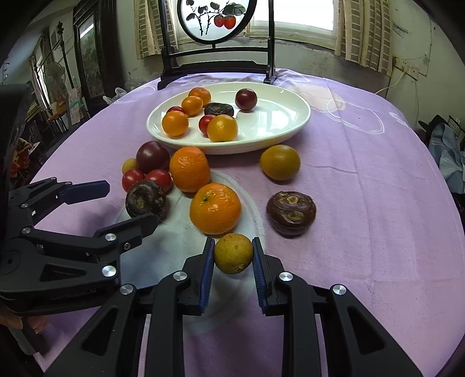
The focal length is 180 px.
1. Across, is the yellow-orange fruit at column 280, row 161 bigger than 8 cm?
[1] No [2] Yes
1
2. Let me know the depth of the worktop at column 377, row 202.
[1] 25 cm [2] 16 cm
2
3. Depth-wise, which is further back, the small yellow fruit at column 233, row 254 or the yellow-orange fruit at column 280, row 161?
[1] the yellow-orange fruit [2] the small yellow fruit
1
